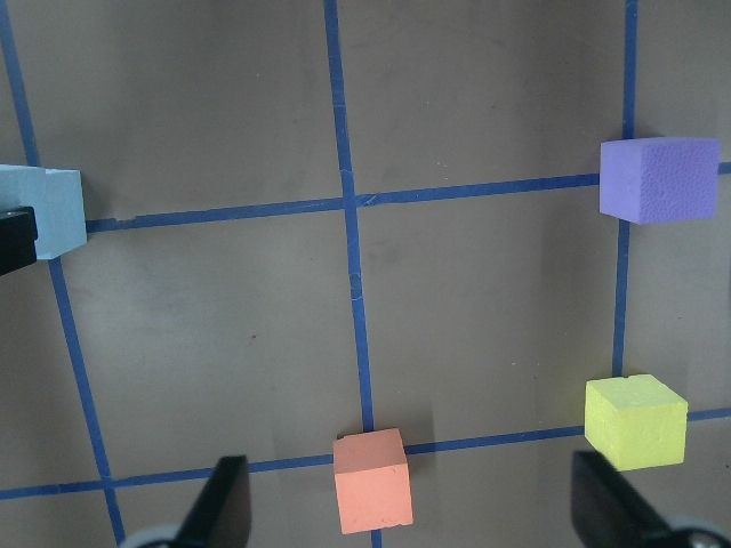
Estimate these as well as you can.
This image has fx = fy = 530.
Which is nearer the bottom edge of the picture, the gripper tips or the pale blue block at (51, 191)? the gripper tips
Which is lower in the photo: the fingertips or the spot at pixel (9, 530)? the spot at pixel (9, 530)
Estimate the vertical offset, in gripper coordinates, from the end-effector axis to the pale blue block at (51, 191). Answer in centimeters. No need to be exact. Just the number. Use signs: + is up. 9
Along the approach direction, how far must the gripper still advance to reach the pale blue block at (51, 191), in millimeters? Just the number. 228
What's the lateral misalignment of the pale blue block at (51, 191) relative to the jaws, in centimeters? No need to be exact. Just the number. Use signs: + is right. -24
